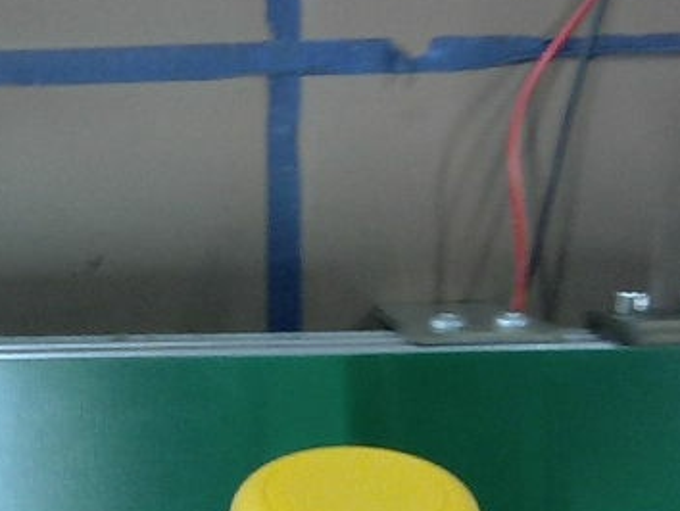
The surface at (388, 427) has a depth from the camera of 20 centimetres.
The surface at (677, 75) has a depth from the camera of 26 centimetres.
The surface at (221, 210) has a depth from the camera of 26 centimetres.
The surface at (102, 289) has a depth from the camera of 26 centimetres.
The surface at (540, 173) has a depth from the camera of 26 centimetres.
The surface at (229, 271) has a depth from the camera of 26 centimetres.
